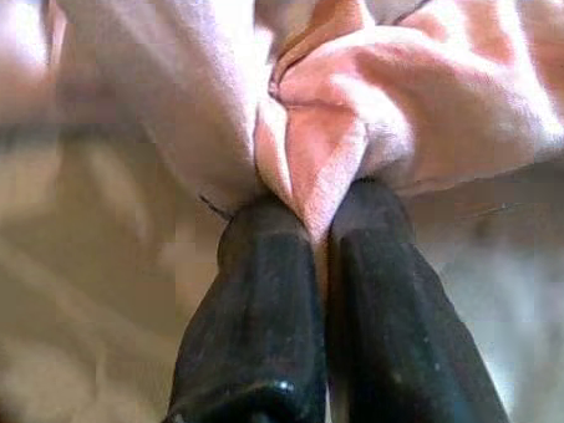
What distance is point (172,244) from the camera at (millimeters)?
189
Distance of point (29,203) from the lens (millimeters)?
194
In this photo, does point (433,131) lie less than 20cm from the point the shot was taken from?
Yes.
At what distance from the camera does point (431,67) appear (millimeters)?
84
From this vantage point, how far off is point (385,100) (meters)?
0.086
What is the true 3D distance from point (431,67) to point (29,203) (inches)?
6.6
